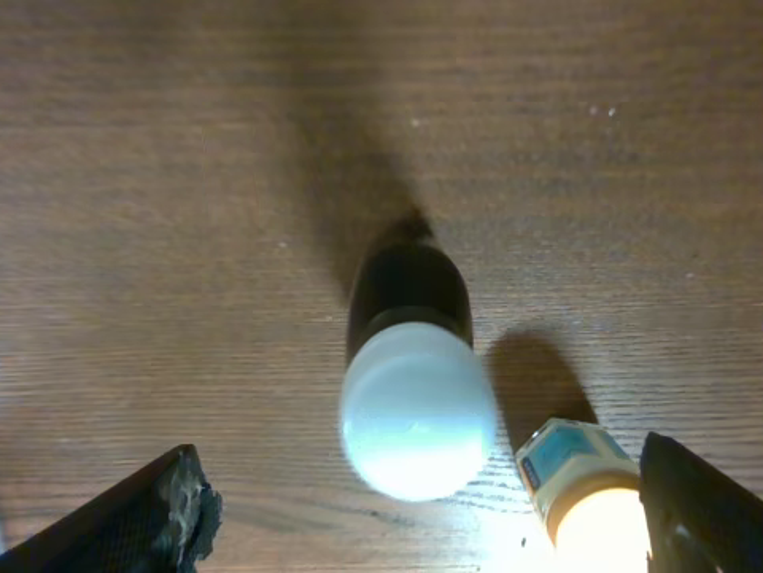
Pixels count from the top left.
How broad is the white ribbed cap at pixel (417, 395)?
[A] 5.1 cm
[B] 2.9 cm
B
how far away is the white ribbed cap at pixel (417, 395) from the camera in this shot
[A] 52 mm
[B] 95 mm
B
